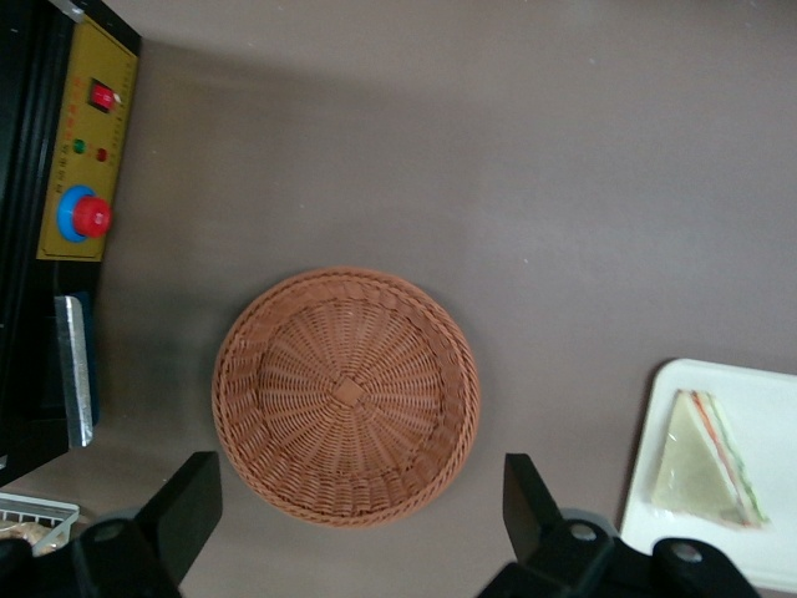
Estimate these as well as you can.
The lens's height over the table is 56.5 cm.
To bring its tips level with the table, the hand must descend 40.8 cm.
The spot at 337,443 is 1.5 cm above the table.
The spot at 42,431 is 7.7 cm above the table.
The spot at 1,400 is 13.5 cm above the table.
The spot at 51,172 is 11.4 cm above the table.
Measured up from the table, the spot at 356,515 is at 5.0 cm.
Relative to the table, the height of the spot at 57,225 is 9.7 cm.
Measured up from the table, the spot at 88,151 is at 6.8 cm.
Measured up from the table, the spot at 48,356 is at 8.7 cm.
